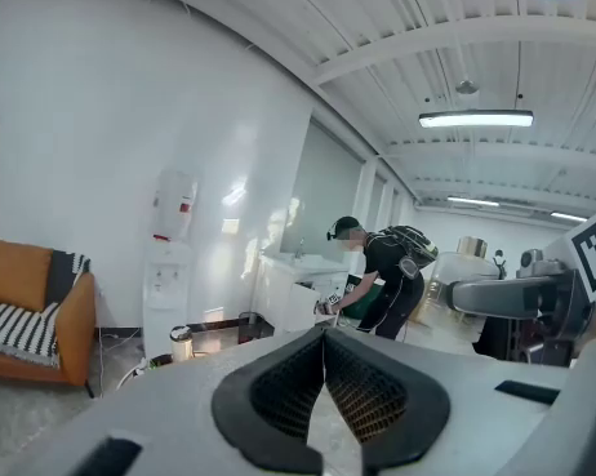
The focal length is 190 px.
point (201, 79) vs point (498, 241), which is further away point (498, 241)
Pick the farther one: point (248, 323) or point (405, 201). point (405, 201)
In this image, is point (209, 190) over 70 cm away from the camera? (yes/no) yes
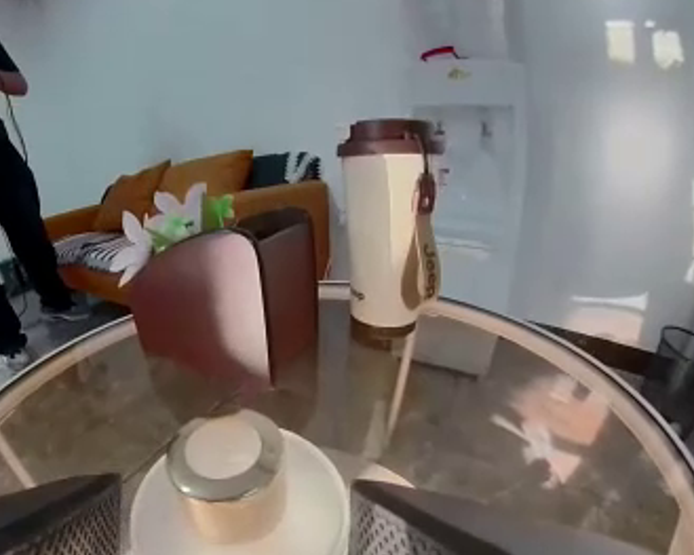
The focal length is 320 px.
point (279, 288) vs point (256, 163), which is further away point (256, 163)
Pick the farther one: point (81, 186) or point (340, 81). point (81, 186)
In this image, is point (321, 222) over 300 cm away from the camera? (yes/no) no
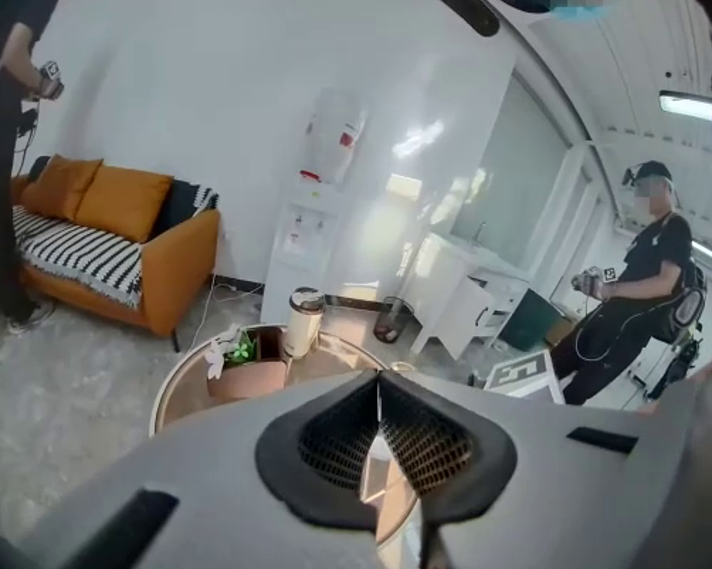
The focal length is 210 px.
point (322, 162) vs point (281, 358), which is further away point (322, 162)
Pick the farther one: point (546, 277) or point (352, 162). point (546, 277)
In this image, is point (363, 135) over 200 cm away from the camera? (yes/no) no
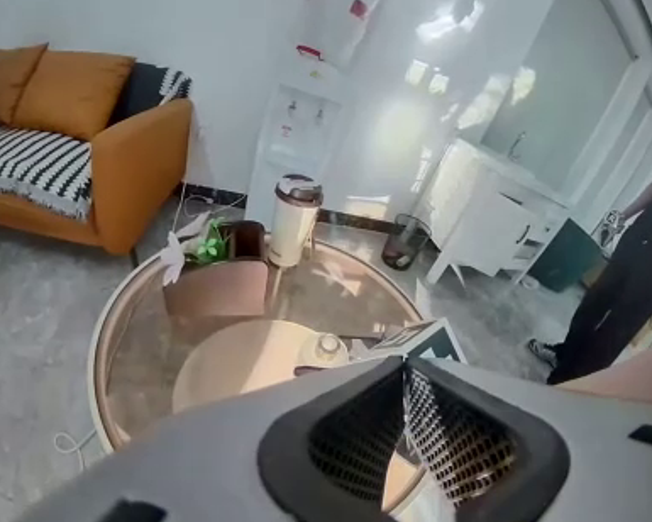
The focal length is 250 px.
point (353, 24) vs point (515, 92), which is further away point (515, 92)
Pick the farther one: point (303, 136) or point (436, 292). point (436, 292)
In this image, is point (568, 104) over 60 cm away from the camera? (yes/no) yes
